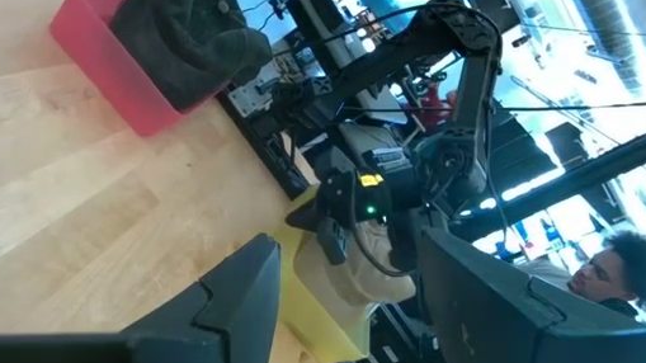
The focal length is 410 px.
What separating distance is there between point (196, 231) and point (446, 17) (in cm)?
45.5

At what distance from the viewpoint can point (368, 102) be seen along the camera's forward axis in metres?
1.124

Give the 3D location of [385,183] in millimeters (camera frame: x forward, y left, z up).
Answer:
(546, -81, -2)

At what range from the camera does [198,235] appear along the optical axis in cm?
51.2

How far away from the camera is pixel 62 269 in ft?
1.121

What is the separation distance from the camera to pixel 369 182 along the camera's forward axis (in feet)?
1.797

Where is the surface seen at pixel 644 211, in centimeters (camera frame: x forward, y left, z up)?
(458.8, -350.2, -32.3)

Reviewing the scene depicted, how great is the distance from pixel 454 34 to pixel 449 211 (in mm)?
251

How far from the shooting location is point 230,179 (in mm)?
635

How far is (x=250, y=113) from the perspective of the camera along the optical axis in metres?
0.750

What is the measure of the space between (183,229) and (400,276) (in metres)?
0.285

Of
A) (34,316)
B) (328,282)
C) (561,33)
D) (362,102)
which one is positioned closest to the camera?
(34,316)

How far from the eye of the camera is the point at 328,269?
0.595 metres

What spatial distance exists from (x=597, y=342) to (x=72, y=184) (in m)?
0.436

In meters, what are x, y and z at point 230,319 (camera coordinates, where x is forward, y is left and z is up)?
(0.063, 0.014, -0.021)

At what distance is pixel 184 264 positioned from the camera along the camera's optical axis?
18.39 inches

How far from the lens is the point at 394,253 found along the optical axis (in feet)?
1.736

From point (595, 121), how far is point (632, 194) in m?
0.925

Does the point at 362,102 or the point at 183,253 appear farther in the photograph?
the point at 362,102

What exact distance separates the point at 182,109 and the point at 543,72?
5.366 m

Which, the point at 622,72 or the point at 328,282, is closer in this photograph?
the point at 328,282

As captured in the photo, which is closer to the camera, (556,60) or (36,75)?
(36,75)

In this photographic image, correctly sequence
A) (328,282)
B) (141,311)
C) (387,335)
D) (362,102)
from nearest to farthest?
(141,311)
(328,282)
(387,335)
(362,102)
